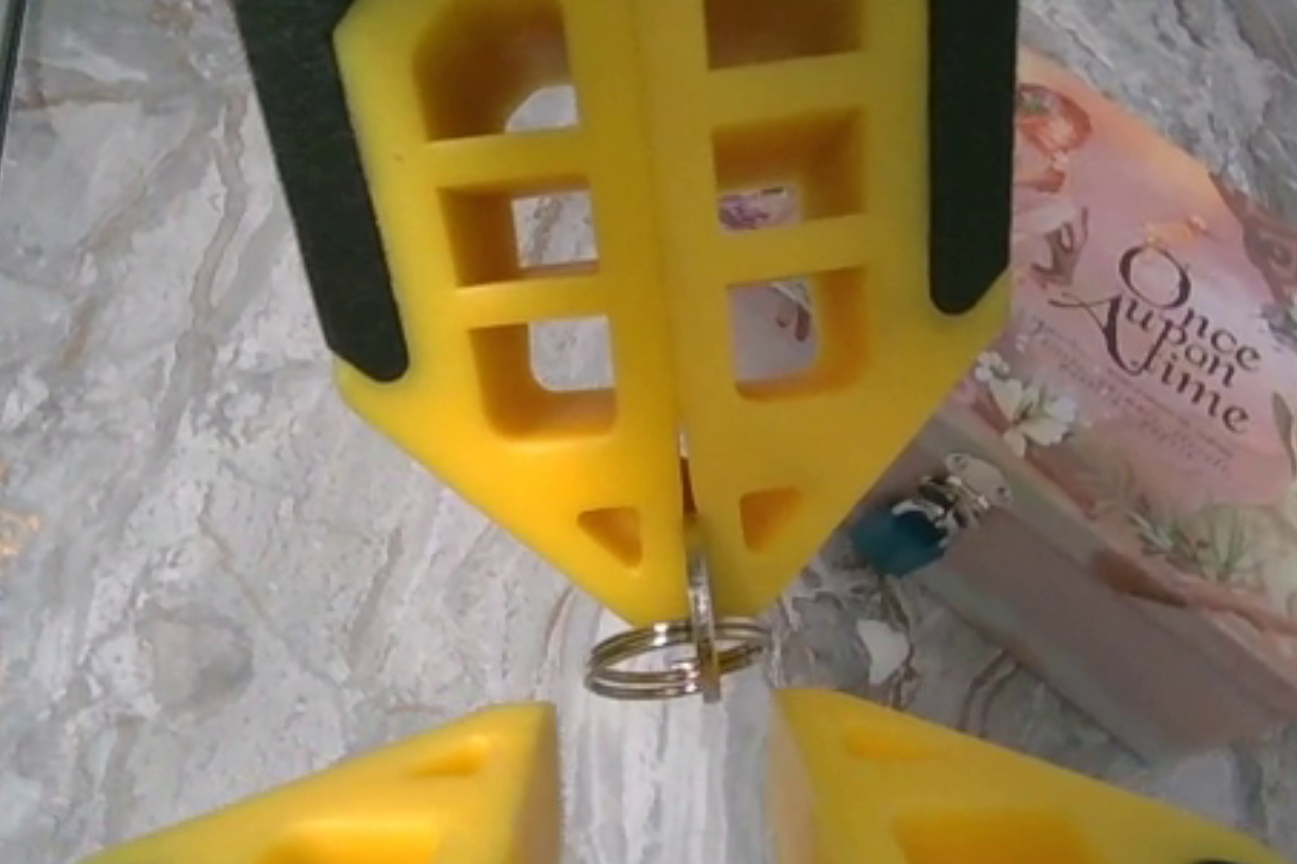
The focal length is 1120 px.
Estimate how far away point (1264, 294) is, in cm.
39.7
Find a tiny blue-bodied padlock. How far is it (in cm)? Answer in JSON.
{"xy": [902, 535], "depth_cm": 36.8}
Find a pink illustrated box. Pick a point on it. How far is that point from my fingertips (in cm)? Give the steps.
Where the fingertips would meet: pixel (665, 747), depth ≈ 9.3 cm
Pink illustrated box: pixel (1206, 426), depth ≈ 35.7 cm
Ahead = object depth − fingertip depth = 35.7 − 9.3 = 26.4 cm
Right of the fingertips ≈ 17.6 cm
Down from the fingertips ≈ -0.2 cm
Total distance = √(ahead² + right² + down²) = √(26.4² + 17.6² + (-0.2)²) = 31.7 cm
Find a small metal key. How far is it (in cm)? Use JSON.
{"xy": [698, 607], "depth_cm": 9.3}
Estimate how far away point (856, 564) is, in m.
0.397
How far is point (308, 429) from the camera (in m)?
0.376
